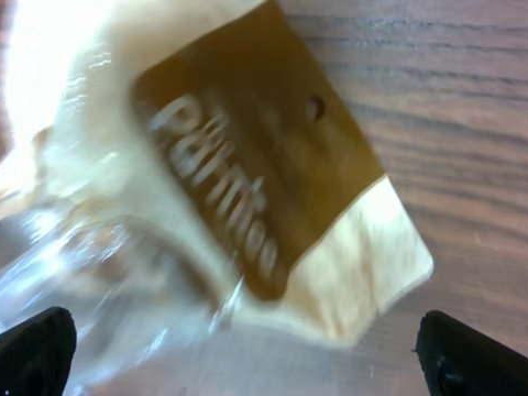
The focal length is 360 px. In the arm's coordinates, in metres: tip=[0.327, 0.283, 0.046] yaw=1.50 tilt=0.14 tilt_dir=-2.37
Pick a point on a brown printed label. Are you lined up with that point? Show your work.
Brown printed label: at (253, 130)
Going straight down, the gripper lands at: (250, 313)
Error right in the picture ≈ -0.001 m
Error up in the picture ≈ 0.049 m
Picture right, in the arm's axes = (cos(yaw), sin(yaw)) = (cos(1.50), sin(1.50)) = (0.071, 0.997)
Picture up, in the arm's axes = (-sin(yaw), cos(yaw)) = (-0.997, 0.071)
Move = error right · picture right + error up · picture up = -0.001 · (0.071, 0.997) + 0.049 · (-0.997, 0.071) = (-0.049, 0.002) m
Goal = tip + move = (0.327, 0.283) + (-0.049, 0.002) = (0.278, 0.285) m
Length of the move = √((-0.049)² + 0.002²) = 0.049 m
Lined up (within 0.02 m)? 0.049 ≥ 0.02, so no
